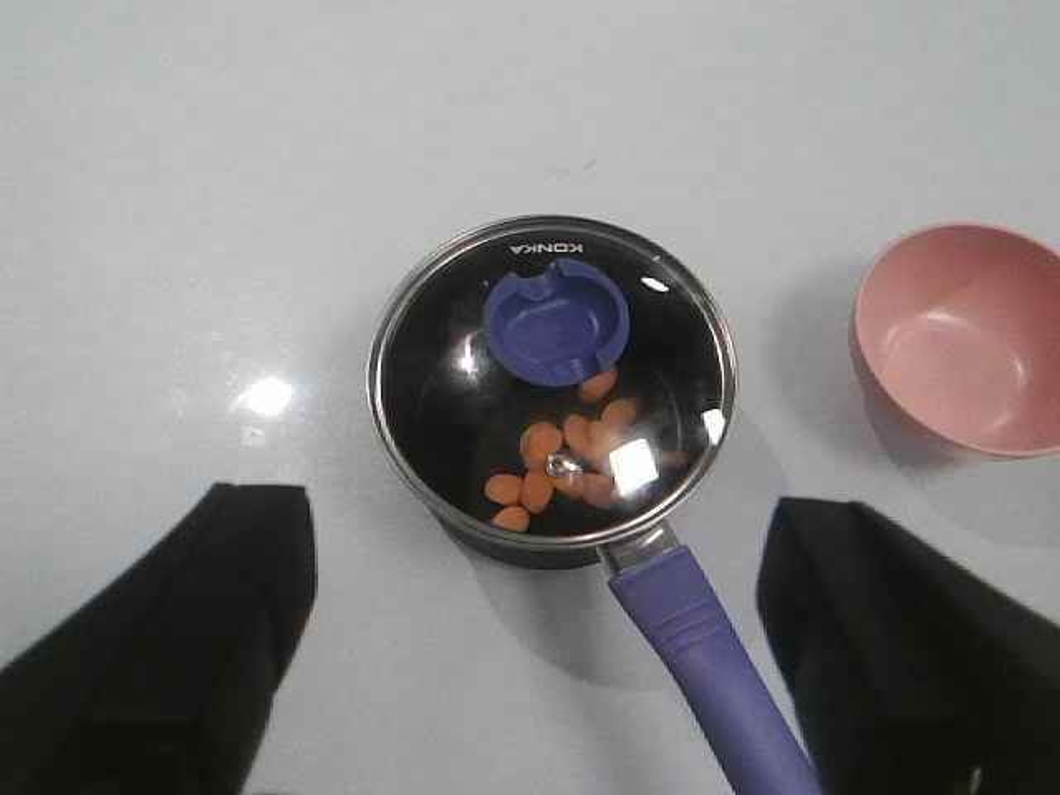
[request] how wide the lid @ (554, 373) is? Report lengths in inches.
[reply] approx. 6.6 inches
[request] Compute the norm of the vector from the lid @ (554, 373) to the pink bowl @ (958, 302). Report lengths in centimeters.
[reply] approx. 28.5 centimeters
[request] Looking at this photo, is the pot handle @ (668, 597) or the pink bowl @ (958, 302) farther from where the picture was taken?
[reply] the pink bowl
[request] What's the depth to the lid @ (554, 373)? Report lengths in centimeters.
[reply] approx. 32.8 centimeters
